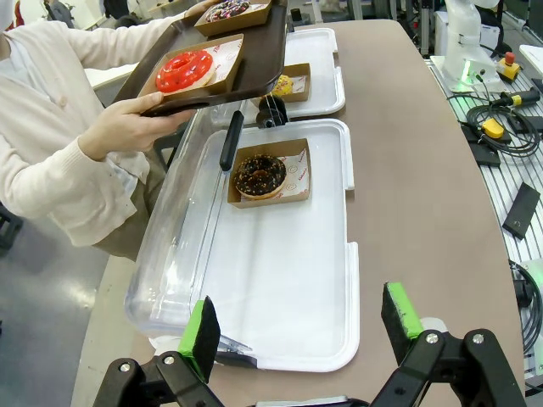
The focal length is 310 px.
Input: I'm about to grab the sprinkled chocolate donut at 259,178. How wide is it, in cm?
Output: 9.4 cm
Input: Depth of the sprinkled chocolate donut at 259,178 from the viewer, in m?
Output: 0.530 m
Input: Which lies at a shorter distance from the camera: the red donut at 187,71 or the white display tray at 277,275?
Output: the red donut
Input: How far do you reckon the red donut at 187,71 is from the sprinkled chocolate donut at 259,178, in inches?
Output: 8.8 in
